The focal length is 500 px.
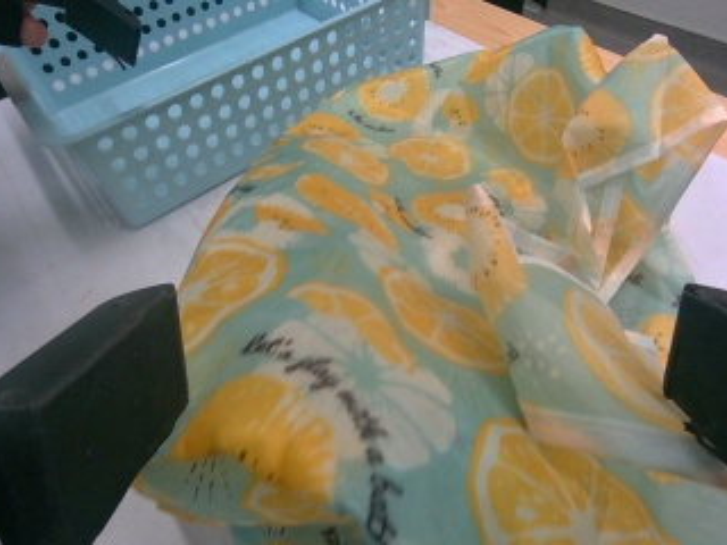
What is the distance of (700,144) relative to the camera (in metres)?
0.203

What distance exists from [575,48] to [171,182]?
258mm

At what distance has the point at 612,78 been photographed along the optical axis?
221 millimetres

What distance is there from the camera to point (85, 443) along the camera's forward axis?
0.204 feet

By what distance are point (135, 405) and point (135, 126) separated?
10.45 inches

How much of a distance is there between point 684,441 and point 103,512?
9.2cm

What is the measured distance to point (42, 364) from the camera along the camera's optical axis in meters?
0.063

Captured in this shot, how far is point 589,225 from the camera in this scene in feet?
0.743

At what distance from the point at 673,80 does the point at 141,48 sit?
0.435 metres

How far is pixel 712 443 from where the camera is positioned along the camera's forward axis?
81mm

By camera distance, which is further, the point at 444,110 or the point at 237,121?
the point at 237,121

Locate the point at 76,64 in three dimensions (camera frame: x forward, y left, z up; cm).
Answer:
(43.2, 24.8, 18.0)

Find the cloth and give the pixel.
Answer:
(373, 296)

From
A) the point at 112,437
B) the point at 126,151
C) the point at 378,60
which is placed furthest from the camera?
the point at 378,60

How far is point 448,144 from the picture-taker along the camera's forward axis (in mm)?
294

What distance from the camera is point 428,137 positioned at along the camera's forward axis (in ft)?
0.993

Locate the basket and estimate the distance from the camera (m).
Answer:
(228,103), 0.323 m

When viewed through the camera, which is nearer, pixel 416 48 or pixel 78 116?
pixel 416 48

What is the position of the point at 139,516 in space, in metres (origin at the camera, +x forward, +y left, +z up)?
(0.229, 0.103, -0.112)
